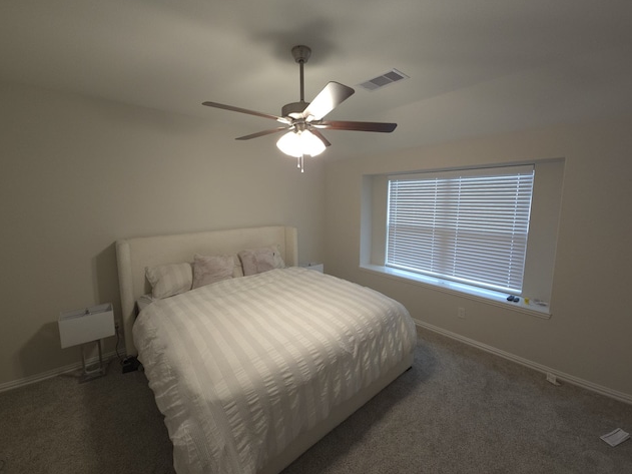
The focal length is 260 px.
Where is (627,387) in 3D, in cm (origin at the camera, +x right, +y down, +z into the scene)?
(237, 114, 202)

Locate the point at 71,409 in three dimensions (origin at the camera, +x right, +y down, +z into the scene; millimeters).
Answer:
(-1827, 1286, 1990)

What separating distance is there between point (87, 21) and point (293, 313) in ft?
6.89

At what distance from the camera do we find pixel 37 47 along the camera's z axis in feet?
5.33

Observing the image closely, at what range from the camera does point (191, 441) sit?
3.86 ft

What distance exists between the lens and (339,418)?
5.89ft

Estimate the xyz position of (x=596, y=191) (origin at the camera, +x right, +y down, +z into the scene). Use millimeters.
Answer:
(2166, -349, 2042)

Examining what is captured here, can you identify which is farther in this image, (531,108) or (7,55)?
(531,108)

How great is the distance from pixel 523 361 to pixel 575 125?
2097 millimetres

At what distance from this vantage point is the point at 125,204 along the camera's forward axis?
261 centimetres

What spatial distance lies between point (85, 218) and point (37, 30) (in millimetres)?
1480

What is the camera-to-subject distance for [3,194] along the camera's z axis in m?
2.09

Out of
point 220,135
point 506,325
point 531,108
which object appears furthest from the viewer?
point 220,135

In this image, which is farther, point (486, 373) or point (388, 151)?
point (388, 151)

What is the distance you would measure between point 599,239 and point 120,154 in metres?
4.19

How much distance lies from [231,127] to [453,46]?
8.00ft

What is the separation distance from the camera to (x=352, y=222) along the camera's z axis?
396cm

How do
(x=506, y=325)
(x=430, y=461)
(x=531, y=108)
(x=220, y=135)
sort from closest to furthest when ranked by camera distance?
(x=430, y=461), (x=531, y=108), (x=506, y=325), (x=220, y=135)

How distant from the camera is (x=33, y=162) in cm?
218

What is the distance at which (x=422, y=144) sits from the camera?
3.04 metres

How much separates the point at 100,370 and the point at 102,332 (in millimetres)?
428

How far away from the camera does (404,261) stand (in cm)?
376

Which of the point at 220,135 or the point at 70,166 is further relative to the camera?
the point at 220,135
